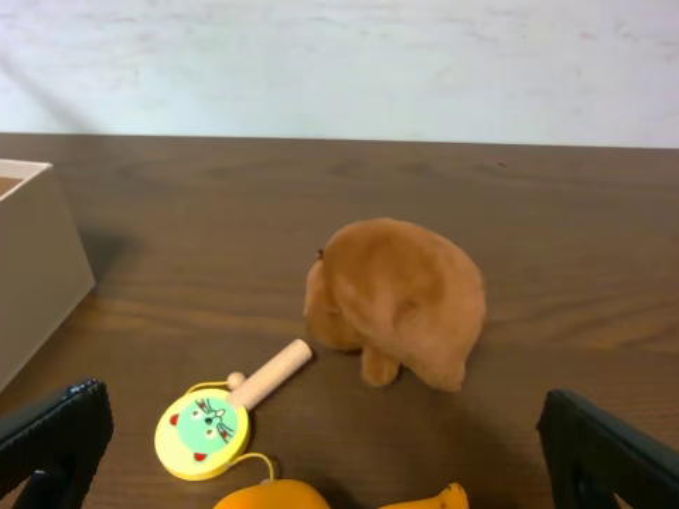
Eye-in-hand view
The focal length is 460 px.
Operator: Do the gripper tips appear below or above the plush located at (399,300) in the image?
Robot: below
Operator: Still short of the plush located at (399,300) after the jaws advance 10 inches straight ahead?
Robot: no
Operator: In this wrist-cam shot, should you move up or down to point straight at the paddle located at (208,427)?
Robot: down
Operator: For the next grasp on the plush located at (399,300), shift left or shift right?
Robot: right
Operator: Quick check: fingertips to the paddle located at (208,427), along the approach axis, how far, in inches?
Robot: 4.3 inches
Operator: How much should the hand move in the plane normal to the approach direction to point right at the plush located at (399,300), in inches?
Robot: 1.6 inches to the right, 2.1 inches down
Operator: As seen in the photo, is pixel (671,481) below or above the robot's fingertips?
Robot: below
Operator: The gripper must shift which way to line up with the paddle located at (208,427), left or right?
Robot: left
